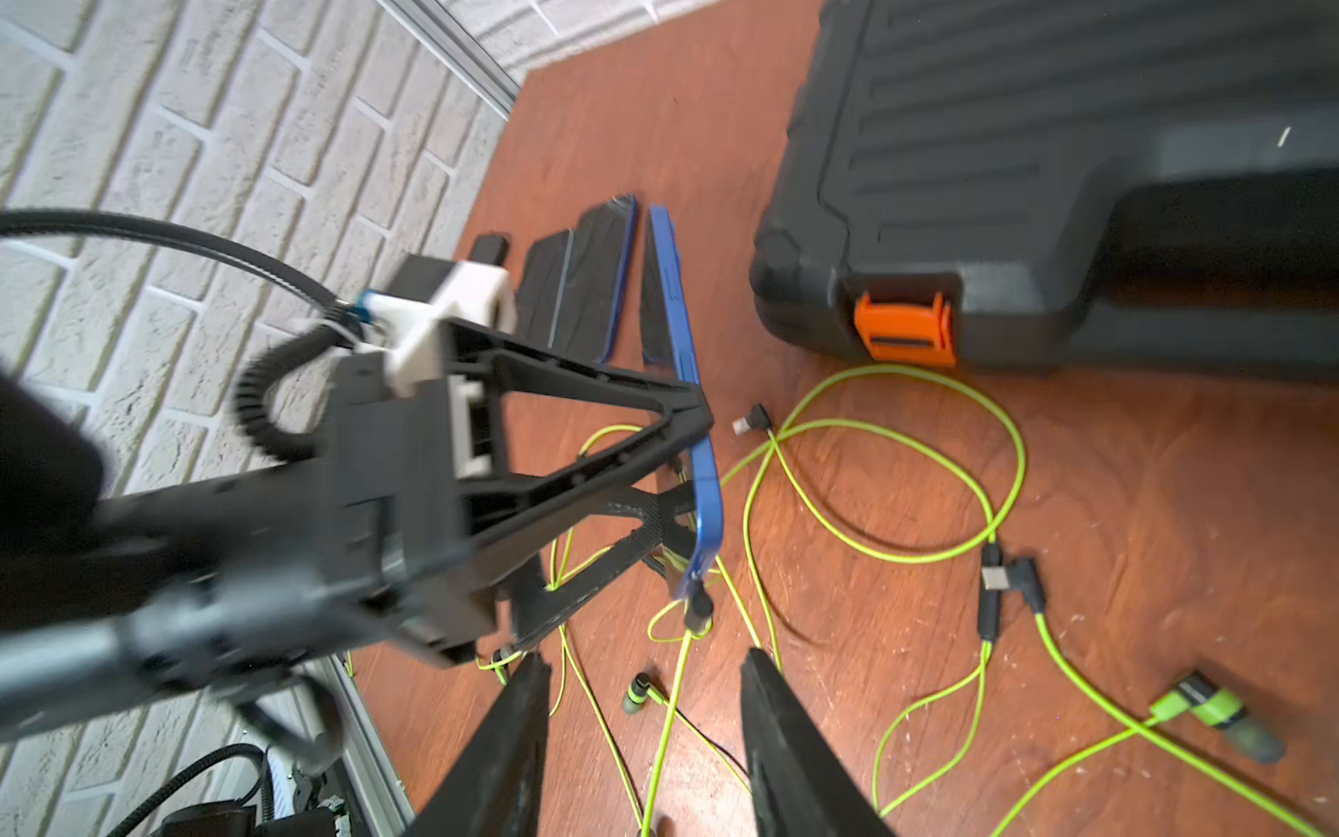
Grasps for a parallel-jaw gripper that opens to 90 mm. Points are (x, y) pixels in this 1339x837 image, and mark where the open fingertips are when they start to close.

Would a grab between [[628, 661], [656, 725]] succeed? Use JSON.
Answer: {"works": true}

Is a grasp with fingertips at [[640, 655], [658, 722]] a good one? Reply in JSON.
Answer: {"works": true}

